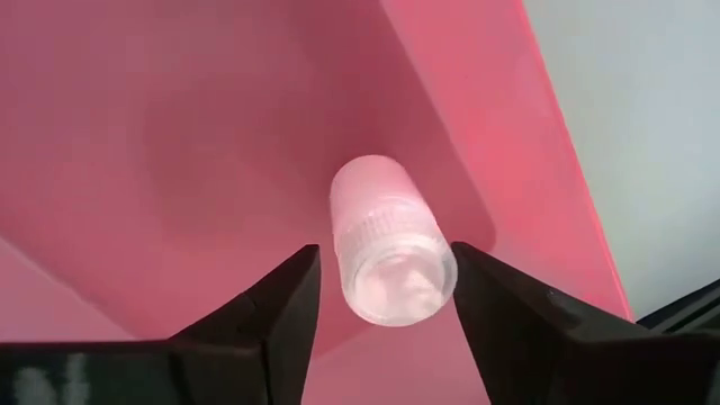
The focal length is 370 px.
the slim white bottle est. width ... 2.9 centimeters.
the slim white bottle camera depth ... 9.4 centimeters.
